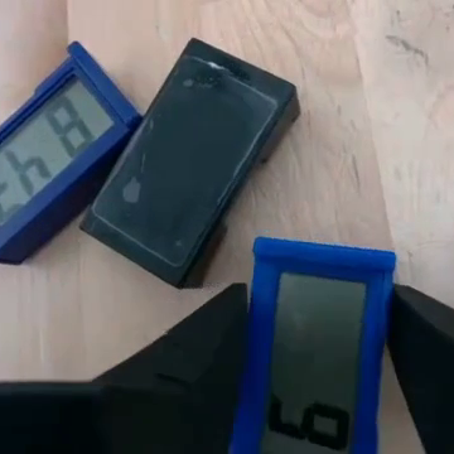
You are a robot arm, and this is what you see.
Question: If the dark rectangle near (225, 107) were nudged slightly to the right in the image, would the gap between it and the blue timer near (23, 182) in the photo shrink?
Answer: no

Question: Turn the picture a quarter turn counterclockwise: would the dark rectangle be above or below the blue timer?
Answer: above

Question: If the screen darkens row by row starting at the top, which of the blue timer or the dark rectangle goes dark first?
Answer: the dark rectangle

